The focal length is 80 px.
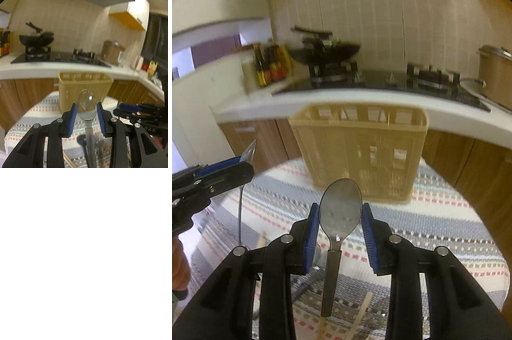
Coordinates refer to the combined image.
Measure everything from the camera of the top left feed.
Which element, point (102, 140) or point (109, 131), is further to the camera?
point (102, 140)

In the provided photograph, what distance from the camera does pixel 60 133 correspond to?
6.3 centimetres

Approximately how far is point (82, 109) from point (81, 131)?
0.559ft

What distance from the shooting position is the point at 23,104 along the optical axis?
384 millimetres

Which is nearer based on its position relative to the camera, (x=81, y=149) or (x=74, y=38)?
(x=81, y=149)

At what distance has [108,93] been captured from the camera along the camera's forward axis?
664 millimetres

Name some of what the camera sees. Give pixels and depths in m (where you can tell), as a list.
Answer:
- clear plastic spoon [86, 103]
- beige slotted utensil basket [84, 89]
- wok [37, 39]: 0.375 m

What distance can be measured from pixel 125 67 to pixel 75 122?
2.841 ft

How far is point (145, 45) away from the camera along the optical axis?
3.620 ft

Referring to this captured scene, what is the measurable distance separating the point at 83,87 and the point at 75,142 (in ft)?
0.58

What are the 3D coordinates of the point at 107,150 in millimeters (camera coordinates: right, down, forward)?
(72, 213, 177)

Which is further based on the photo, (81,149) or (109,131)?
(81,149)

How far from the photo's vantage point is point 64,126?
7.3 centimetres

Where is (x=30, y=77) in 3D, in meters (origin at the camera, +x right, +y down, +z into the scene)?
(-0.261, -0.030, 0.321)

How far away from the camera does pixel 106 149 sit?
7.24 inches

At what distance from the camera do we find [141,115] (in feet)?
0.36

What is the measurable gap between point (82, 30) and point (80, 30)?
0.03m

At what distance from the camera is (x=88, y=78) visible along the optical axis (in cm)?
31.1
